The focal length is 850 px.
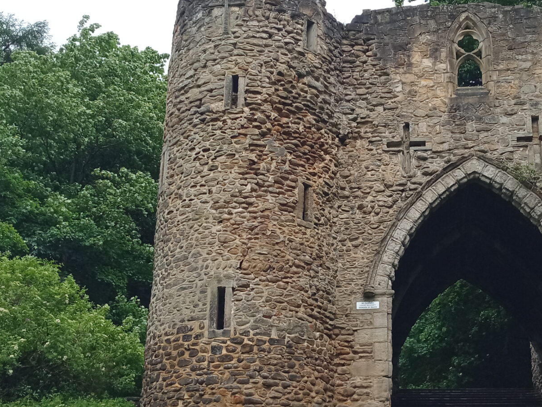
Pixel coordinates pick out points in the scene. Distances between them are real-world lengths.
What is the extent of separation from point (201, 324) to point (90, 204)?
12.5 m

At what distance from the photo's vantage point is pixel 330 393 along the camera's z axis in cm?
1359

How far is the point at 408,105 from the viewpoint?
15334 mm

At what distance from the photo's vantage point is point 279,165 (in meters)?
14.0

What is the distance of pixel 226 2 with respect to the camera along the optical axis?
1482 cm

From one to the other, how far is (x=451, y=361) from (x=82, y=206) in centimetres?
1167

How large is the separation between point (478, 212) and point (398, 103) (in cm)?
332

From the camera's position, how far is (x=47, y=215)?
2362 cm

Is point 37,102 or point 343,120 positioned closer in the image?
point 343,120

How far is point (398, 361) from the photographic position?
63.5ft

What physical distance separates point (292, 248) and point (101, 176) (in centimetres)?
1396

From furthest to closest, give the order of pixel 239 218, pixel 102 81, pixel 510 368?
pixel 102 81 → pixel 510 368 → pixel 239 218

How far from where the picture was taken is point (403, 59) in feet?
51.4

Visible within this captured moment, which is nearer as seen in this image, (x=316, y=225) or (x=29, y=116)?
(x=316, y=225)

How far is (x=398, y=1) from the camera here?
30.4m

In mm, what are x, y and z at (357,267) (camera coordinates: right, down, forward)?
(1477, 1097, 14452)

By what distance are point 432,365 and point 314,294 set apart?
1326 cm

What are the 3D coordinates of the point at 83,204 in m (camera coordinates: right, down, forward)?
(-5.28, 0.03, 24.75)

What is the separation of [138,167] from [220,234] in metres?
15.5

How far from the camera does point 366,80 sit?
15.6 metres

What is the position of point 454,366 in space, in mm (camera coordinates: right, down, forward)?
(5349, 4749, 24446)

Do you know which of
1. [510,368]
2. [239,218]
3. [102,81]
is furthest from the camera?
[102,81]
